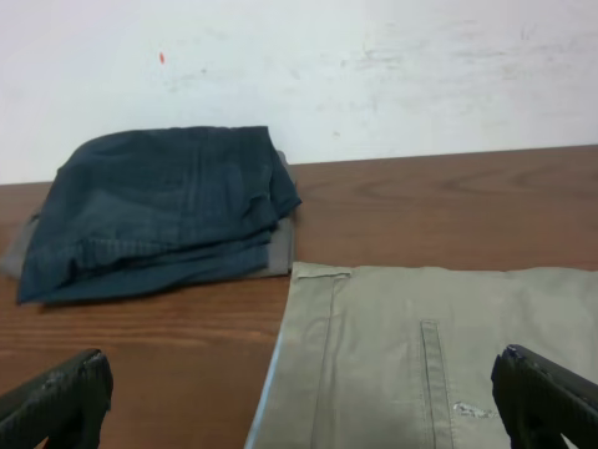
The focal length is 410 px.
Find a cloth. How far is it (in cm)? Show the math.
Location: (171, 198)
Endpoints: (37, 225), (295, 192)
Size in pixels = √((295 - 37)² + (225 - 192)²) = 260 px
Physical size ≈ 26.0 cm
Distance from the camera = focal length · physical size / size in pixels = 410 · 26.0 / 260 = 41.0 cm
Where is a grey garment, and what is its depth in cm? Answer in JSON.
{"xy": [282, 238], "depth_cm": 41.2}
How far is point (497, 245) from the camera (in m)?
0.41
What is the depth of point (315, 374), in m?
0.29
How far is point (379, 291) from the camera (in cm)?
36.2
